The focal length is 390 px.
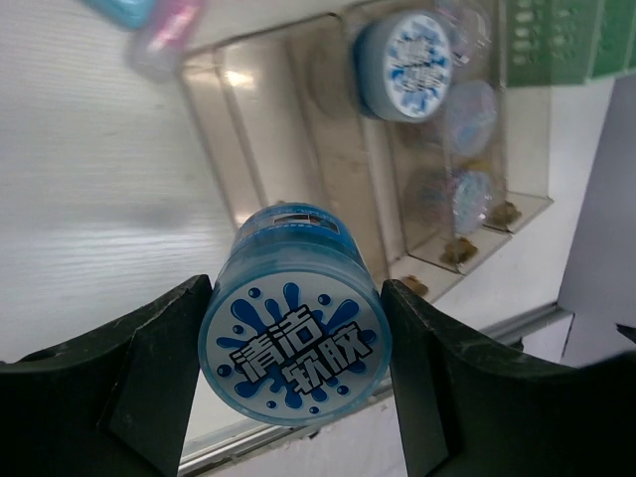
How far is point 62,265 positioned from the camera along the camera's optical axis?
0.711 feet

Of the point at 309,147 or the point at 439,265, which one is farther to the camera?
the point at 439,265

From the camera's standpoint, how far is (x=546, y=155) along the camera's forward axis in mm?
391

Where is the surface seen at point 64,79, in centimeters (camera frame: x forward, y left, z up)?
(19.5, 12.4, 8.2)

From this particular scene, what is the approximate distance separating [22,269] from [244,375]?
0.527 feet

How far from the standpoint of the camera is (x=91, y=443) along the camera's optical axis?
6.9cm

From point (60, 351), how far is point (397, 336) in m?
0.087

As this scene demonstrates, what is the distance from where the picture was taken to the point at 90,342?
84mm

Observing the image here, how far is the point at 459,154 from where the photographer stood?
32.3cm

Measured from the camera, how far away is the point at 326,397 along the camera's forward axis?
125 millimetres

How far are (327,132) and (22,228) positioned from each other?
19.1 cm

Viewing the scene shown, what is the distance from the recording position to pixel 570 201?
2.001 feet

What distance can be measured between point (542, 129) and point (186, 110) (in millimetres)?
340

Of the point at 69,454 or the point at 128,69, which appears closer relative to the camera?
the point at 69,454

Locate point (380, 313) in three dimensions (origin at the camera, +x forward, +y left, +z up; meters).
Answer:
(0.116, -0.021, -0.021)

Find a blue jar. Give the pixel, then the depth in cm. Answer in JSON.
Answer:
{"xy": [293, 332], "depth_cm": 11.7}

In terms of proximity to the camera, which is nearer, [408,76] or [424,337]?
[424,337]

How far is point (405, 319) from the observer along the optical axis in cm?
10.8
